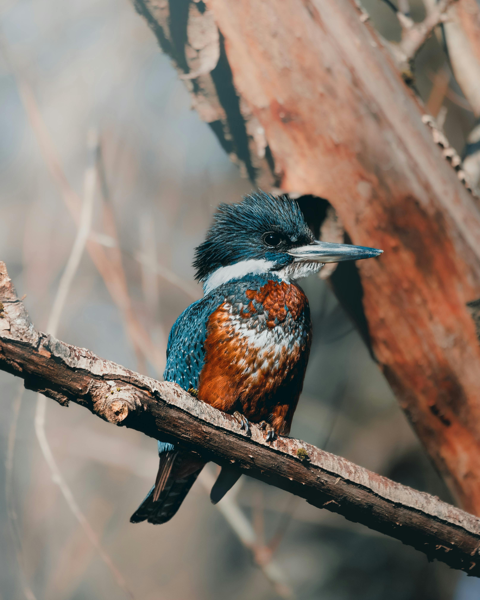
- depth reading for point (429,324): 582 millimeters
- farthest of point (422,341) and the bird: point (422,341)
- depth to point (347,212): 586 millimeters
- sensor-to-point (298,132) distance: 593 millimeters
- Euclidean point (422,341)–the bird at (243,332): 221 millimeters
